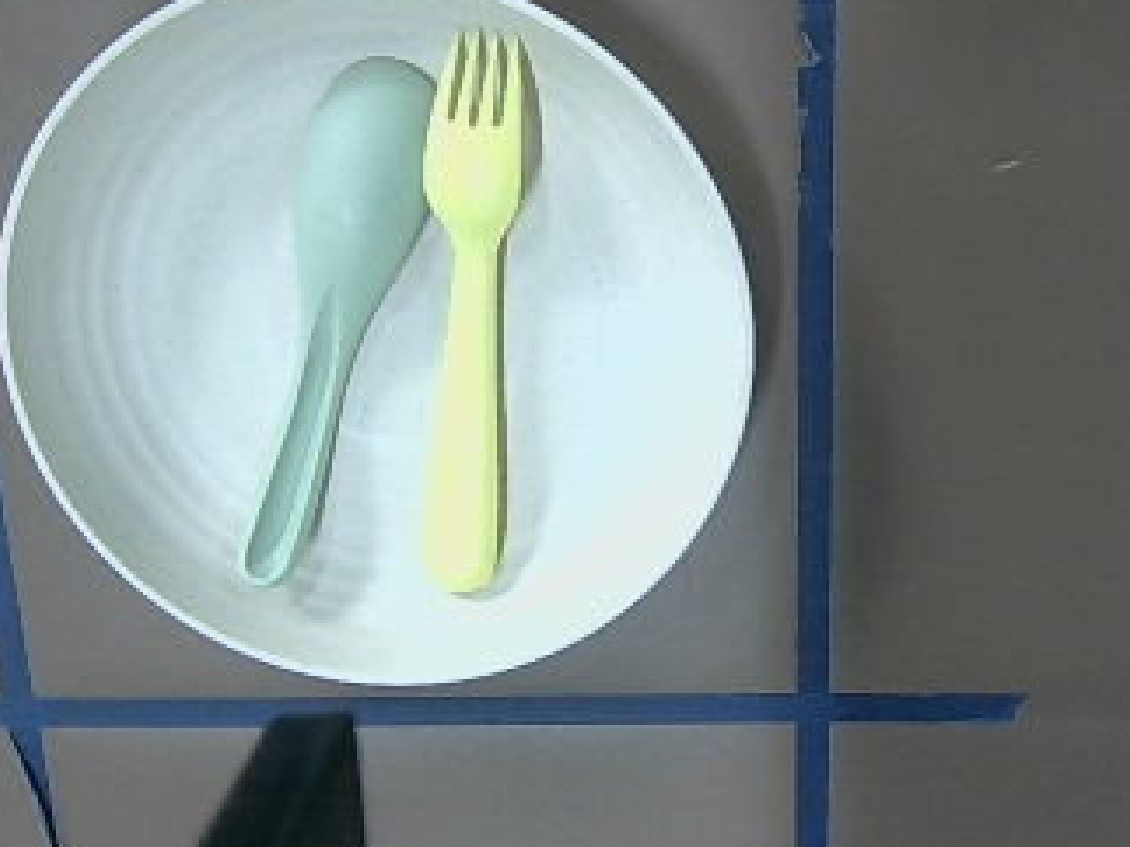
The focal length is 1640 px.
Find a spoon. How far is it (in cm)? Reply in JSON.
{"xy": [365, 131], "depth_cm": 42.2}
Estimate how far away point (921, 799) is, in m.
0.495
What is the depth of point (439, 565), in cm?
46.1
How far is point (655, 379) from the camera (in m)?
0.455
